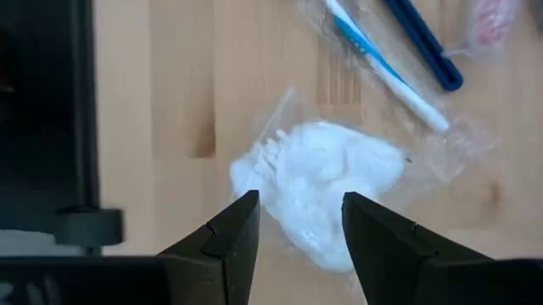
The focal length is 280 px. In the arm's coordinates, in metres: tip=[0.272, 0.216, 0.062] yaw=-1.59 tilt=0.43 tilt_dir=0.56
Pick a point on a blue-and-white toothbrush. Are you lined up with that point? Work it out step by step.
Blue-and-white toothbrush: pixel (428, 114)
Where the gripper would land: (312, 186)
Offset right in the picture ≈ 0.063 m
Offset up in the picture ≈ 0.040 m
Picture right, in the arm's axes = (cos(yaw), sin(yaw)) = (cos(-1.59), sin(-1.59)) = (-0.019, -1.000)
Picture up, in the arm's axes = (-sin(yaw), cos(yaw)) = (1.000, -0.019)
Move = offset right * picture right + offset up * picture up = 0.063 * (-0.019, -1.000) + 0.040 * (1.000, -0.019) = (0.039, -0.064) m
Target = tip + move = (0.272, 0.216) + (0.039, -0.064) = (0.311, 0.152) m
Distance to move = sqrt(0.039^2 + (-0.064)^2) = 0.075 m
Lined up (within 0.02 m)? 0.075 >= 0.02, so no
